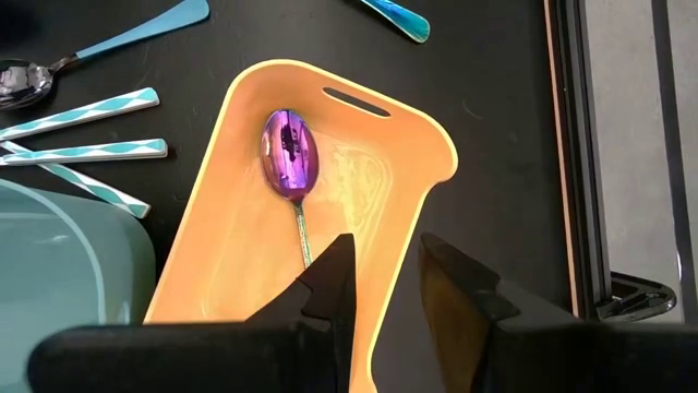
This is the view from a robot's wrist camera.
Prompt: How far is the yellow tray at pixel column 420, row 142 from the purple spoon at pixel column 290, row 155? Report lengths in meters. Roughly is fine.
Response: I'd say 0.09 m.

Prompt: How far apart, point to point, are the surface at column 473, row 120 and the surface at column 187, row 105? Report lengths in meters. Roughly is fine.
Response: Best guess: 0.23 m.

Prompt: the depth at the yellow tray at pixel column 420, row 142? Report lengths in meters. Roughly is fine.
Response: I'd say 0.24 m.

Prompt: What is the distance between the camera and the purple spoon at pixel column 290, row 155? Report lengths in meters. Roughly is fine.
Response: 0.25 m, roughly.

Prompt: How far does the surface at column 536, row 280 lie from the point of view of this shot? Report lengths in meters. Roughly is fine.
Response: 0.32 m.

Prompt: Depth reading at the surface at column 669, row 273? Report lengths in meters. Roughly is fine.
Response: 1.39 m from the camera.

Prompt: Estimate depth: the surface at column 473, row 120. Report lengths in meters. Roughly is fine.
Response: The camera is 0.31 m from the surface at column 473, row 120.

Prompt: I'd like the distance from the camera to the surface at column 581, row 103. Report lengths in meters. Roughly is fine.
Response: Looks like 0.32 m.

